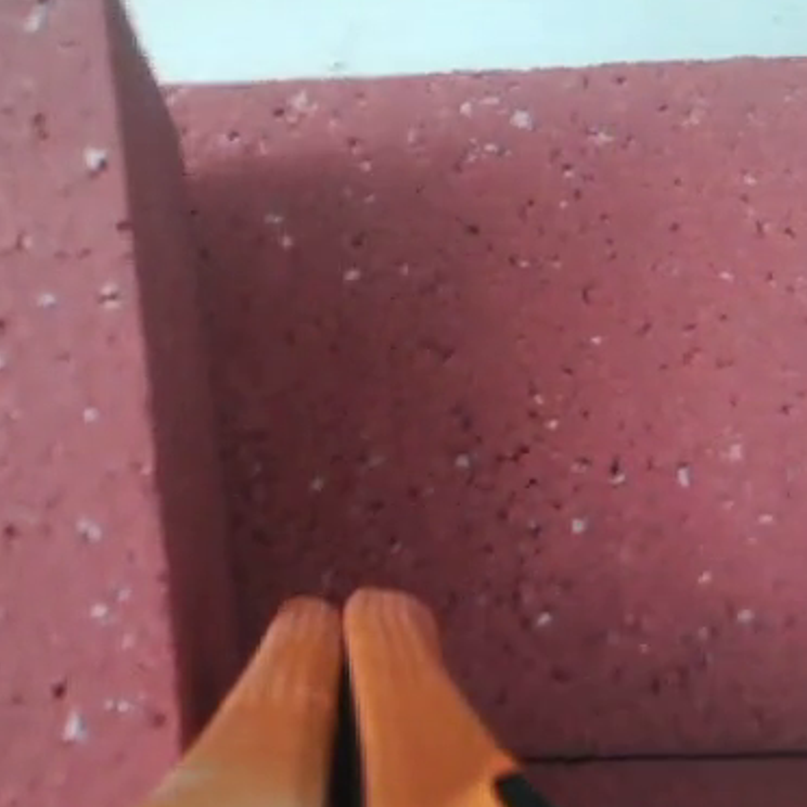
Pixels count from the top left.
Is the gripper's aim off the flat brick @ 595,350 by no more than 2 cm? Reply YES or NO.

NO.

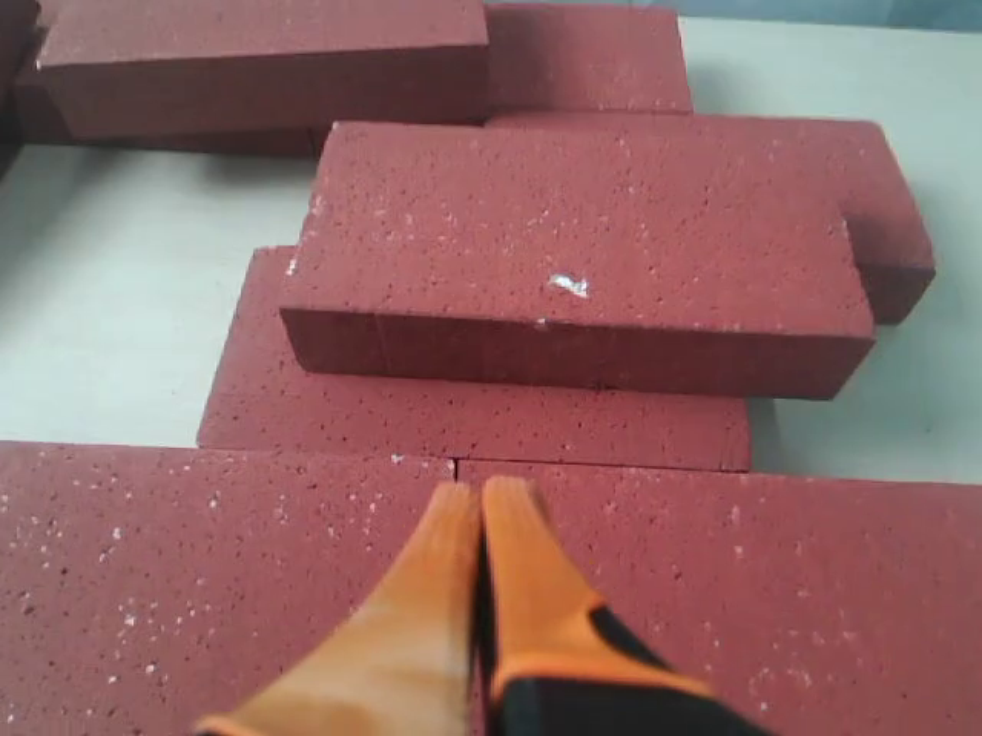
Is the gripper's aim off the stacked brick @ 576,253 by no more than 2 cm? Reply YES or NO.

NO.

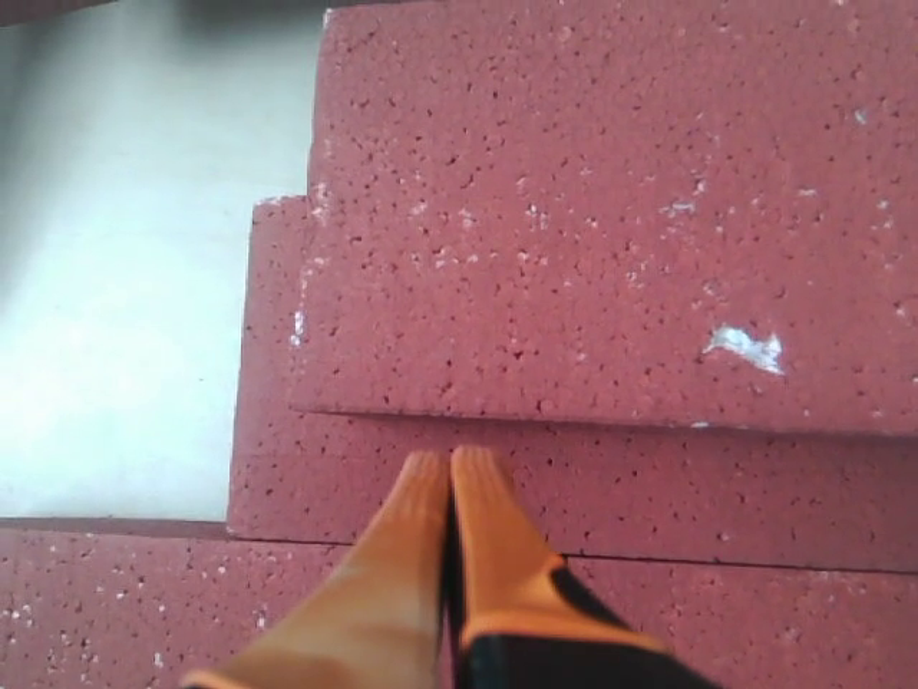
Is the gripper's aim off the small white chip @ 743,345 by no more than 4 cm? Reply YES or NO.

NO.

